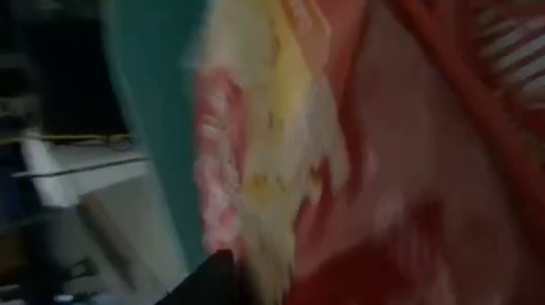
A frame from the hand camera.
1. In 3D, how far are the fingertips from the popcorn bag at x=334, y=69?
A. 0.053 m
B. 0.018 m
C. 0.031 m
A
